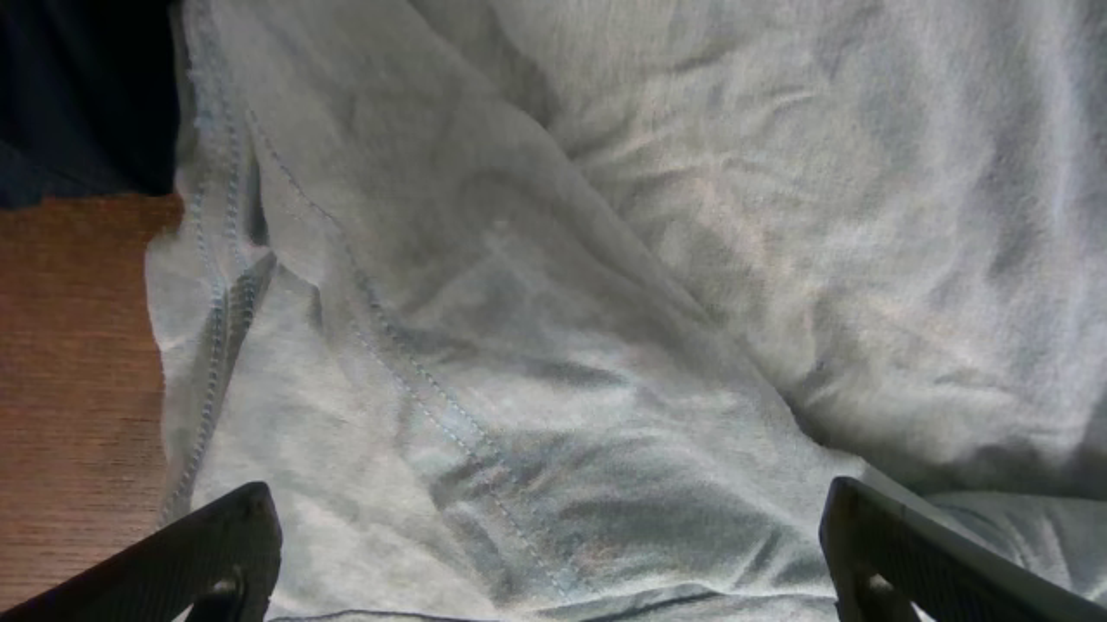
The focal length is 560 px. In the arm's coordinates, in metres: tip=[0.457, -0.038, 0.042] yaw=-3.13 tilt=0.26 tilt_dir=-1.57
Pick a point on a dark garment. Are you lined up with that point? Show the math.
Dark garment: pixel (90, 114)
Spot straight below the gripper: (550, 422)
Offset right in the picture ~ -0.084 m
Offset up in the picture ~ 0.067 m
Picture right, in the arm's axes = (cos(yaw), sin(yaw)) = (cos(-3.13), sin(-3.13)) = (-1.000, -0.012)
Picture up, in the arm's axes = (-sin(yaw), cos(yaw)) = (0.012, -1.000)
Move = offset right * picture right + offset up * picture up = -0.084 * (-1.000, -0.012) + 0.067 * (0.012, -1.000) = (0.085, -0.066) m
New position = tip + move = (0.457, -0.038) + (0.085, -0.066) = (0.542, -0.104) m
Length of the move = sqrt(0.085**2 + (-0.066)**2) = 0.108 m
Lined up (within 0.02 m)? 0.108 >= 0.02, so no
